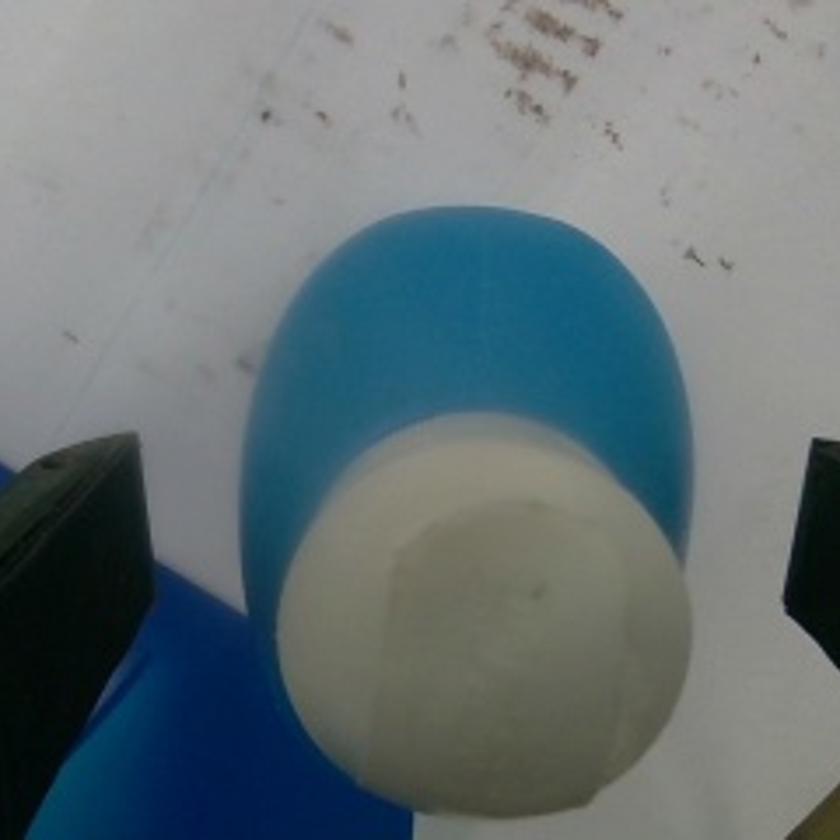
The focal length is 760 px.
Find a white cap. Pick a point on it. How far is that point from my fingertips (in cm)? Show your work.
Where the fingertips would meet: pixel (457, 472), depth ≈ 11.4 cm
White cap: pixel (488, 610), depth ≈ 4.9 cm
Forward = object depth - fingertip depth = 4.9 - 11.4 = -6.5 cm
Right of the fingertips ≈ -0.3 cm
Down from the fingertips ≈ 0.5 cm
Distance = √(forward² + right² + down²) = √((-6.5)² + (-0.3)² + 0.5²) = 6.5 cm
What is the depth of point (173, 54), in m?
0.224
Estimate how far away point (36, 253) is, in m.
0.238
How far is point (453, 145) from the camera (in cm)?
22.8
